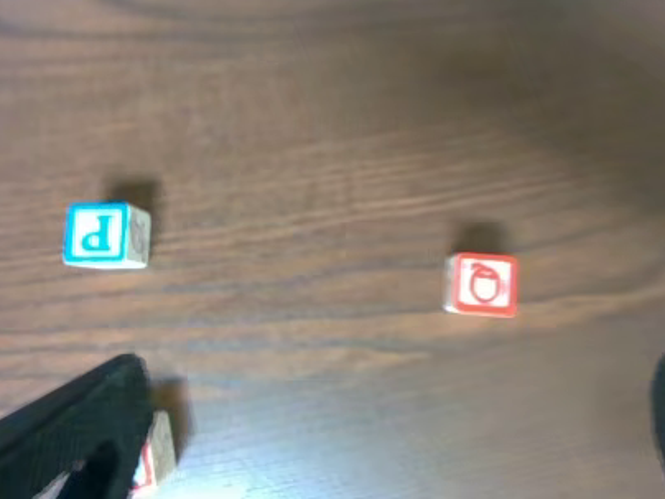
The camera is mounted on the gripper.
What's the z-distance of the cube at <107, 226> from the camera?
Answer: 26.4 centimeters
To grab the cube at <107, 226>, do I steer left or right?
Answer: left
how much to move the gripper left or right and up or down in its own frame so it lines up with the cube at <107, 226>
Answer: 14.3 centimeters to the left / 5.0 centimeters down
